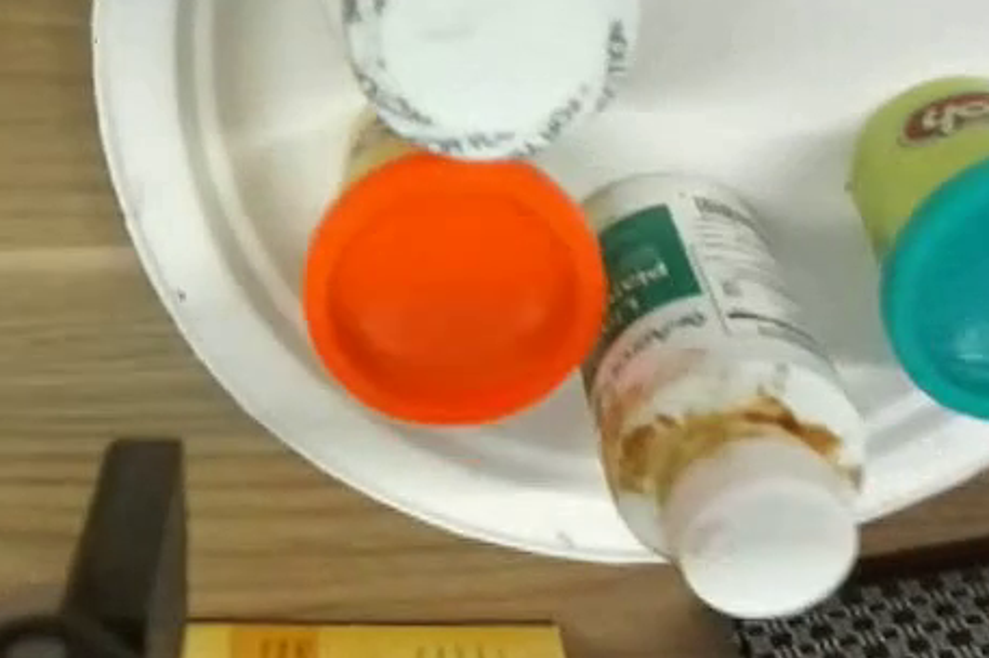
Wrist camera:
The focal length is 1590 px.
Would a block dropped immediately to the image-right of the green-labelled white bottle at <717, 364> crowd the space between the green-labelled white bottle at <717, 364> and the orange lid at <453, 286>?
no
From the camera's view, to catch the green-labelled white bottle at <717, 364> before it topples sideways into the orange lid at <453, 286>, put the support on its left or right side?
left
